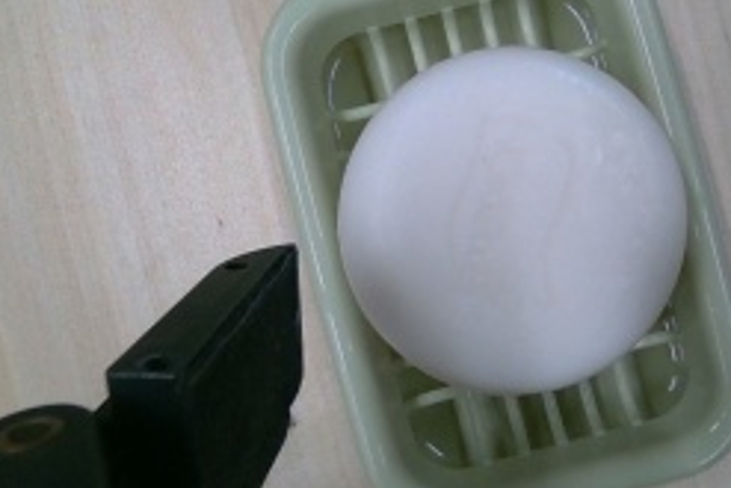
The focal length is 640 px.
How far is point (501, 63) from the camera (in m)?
0.114
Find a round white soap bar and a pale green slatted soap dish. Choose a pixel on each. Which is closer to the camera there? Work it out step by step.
Round white soap bar: pixel (513, 199), depth: about 11.4 cm
Pale green slatted soap dish: pixel (480, 459), depth: about 15.1 cm
Compare the depths: 11.4 < 15.1
Closer: round white soap bar
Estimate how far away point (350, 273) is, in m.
0.119
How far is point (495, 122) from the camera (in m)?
0.114
